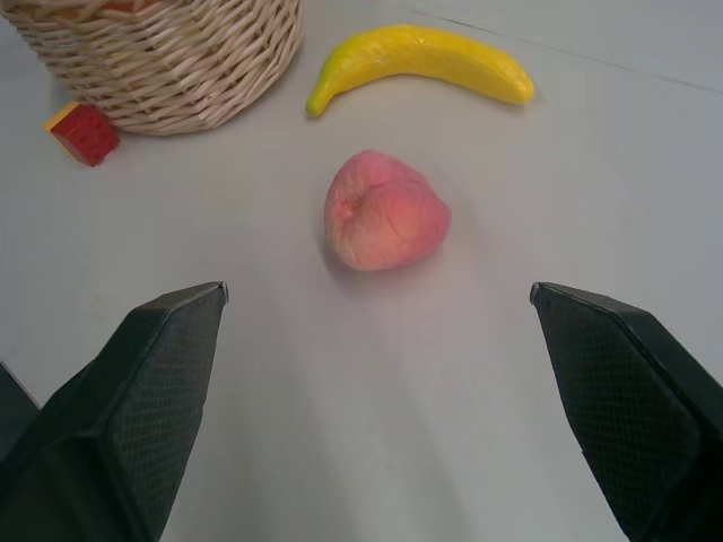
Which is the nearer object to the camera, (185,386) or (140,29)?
(185,386)

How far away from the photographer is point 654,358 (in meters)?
0.065

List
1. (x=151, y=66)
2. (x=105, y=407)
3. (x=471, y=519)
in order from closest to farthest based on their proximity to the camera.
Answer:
(x=105, y=407) < (x=471, y=519) < (x=151, y=66)

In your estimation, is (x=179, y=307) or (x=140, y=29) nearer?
(x=179, y=307)

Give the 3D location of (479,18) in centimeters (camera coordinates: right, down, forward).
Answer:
(9.9, -20.0, 35.0)

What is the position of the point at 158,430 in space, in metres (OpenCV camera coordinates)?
(-0.030, 0.024, 0.067)

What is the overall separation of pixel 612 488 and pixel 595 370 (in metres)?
0.019

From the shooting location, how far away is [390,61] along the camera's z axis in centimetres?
30.2

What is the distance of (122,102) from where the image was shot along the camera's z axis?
11.31 inches

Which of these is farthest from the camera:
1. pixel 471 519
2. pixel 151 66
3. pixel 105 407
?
pixel 151 66

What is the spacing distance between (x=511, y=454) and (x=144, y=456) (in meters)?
0.173

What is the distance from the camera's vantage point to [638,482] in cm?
6.5

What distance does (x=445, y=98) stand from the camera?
310 mm

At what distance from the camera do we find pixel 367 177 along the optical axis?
0.712 ft

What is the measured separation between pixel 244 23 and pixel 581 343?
28.5cm

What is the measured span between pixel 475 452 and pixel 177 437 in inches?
6.23

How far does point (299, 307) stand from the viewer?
24.9cm

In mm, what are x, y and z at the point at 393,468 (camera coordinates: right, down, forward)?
(17, 89, 199)

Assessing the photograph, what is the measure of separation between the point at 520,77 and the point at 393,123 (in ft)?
0.280

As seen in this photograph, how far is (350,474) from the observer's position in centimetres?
20.1

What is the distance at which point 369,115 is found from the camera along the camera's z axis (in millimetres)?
312

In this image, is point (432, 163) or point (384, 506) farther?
point (432, 163)

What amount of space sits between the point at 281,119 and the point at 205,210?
90 mm
